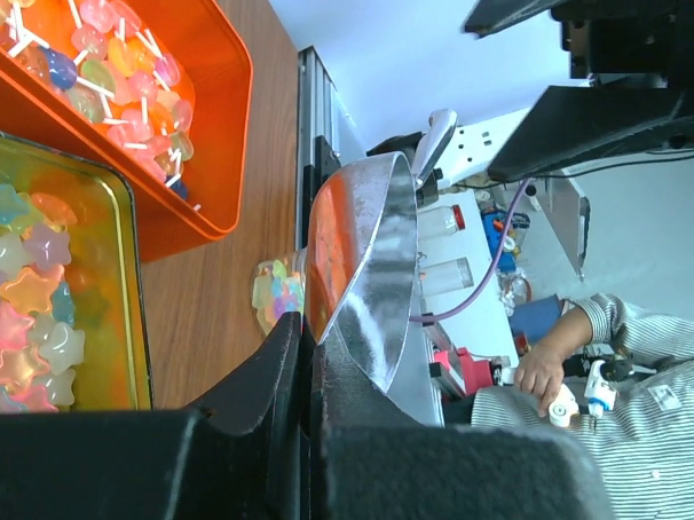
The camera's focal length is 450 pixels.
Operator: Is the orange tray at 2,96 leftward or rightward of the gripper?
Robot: left
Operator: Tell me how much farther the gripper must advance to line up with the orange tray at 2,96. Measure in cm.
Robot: 7 centimeters
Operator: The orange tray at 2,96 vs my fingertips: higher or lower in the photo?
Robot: higher
